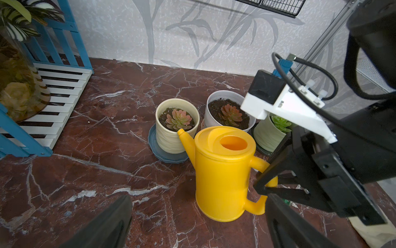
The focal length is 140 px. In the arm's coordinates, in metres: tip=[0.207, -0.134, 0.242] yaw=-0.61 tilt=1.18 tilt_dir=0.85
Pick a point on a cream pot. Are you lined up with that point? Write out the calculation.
Cream pot: at (178, 132)
Spot straight below the gripper: (167, 232)
Gap right in the picture: about -0.007 m, ignoring height (the point only appears right of the landing spot because of the viewpoint)
Gap up in the picture: about 0.146 m
Picture right, in the arm's axes = (cos(yaw), sin(yaw)) = (cos(-0.61), sin(-0.61)) = (0.820, -0.573)
Picture up, in the arm's axes = (-sin(yaw), cos(yaw)) = (0.573, 0.820)
Move = gap right * picture right + gap up * picture up = -0.007 * (0.820, -0.573) + 0.146 * (0.573, 0.820) = (0.078, 0.124) m
Target = tip + move = (0.207, -0.134) + (0.078, 0.124) = (0.285, -0.010) m
Distance to move = sqrt(0.078^2 + 0.124^2) = 0.146 m
Lined up (within 0.02 m)? 0.146 >= 0.02, so no
